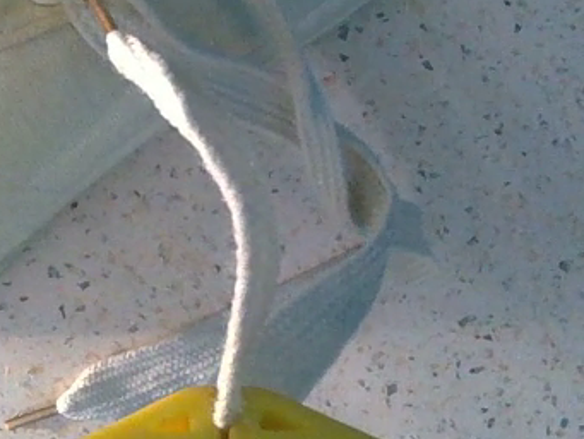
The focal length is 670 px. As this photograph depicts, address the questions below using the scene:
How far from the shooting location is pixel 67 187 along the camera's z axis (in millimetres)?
140

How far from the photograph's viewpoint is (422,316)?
0.717 ft

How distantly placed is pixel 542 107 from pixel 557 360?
0.08m

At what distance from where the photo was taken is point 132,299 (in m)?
0.20

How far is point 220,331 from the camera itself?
207mm

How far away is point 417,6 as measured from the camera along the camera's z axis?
0.683ft

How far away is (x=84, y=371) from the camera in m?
0.20

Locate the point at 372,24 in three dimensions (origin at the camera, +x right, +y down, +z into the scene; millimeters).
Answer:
(24, -60, 206)

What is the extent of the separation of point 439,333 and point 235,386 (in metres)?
0.15

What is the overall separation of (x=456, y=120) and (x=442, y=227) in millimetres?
33

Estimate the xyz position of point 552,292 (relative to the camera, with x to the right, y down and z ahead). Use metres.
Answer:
(0.082, 0.023, 0.226)

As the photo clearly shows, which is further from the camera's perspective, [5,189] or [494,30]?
[494,30]

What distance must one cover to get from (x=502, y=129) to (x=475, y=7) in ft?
0.13

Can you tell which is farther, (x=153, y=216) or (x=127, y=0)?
(x=153, y=216)

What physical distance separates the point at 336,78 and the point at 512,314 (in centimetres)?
9.4

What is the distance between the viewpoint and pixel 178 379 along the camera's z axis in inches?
8.08

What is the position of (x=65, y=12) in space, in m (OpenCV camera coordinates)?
(-0.041, -0.037, 0.115)

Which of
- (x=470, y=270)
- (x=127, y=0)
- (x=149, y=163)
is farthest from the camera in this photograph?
(x=470, y=270)

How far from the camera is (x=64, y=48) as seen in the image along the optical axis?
0.12 m

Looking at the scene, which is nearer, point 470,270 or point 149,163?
point 149,163

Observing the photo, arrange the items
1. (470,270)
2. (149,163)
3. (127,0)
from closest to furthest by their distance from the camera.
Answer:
(127,0) < (149,163) < (470,270)

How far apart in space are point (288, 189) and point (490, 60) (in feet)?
0.25

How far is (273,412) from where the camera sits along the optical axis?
0.08 m
